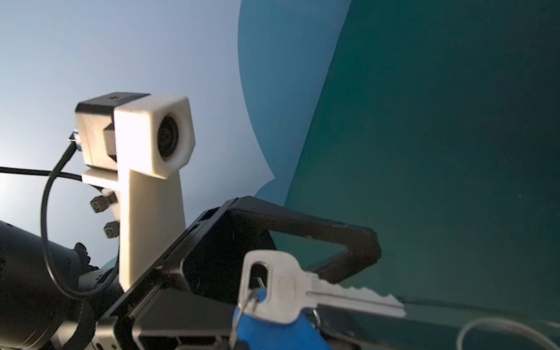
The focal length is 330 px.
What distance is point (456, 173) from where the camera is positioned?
38.1 centimetres

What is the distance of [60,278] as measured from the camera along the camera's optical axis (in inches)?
6.92

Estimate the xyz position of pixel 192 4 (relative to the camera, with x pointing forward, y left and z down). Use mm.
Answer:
(614, 172, -307)

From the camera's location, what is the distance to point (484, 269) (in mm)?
334

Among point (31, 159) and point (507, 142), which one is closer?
point (507, 142)

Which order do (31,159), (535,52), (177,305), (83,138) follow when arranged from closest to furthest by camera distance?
(177,305) → (83,138) → (535,52) → (31,159)

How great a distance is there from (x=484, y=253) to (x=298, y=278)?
0.934ft

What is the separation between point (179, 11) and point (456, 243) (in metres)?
0.565

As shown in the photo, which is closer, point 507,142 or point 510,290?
point 510,290

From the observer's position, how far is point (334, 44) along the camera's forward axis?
2.393 feet

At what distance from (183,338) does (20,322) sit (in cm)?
11.6

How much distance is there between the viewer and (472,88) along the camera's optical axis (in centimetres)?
39.1

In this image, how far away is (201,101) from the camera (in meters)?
0.662

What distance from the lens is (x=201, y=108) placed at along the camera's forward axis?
2.182ft

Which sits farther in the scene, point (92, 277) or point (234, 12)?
point (234, 12)

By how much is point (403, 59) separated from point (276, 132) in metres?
0.301

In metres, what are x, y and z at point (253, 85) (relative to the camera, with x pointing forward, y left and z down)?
(0.691, 0.060, -0.176)

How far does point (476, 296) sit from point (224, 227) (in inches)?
10.45

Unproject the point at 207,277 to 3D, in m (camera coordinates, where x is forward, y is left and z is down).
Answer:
(0.165, 0.037, 0.048)

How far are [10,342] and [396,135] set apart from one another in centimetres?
45.2

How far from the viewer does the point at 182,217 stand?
0.175 m

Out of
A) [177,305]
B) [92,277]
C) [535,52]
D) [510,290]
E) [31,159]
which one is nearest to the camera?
[177,305]

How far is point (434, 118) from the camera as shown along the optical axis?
425mm
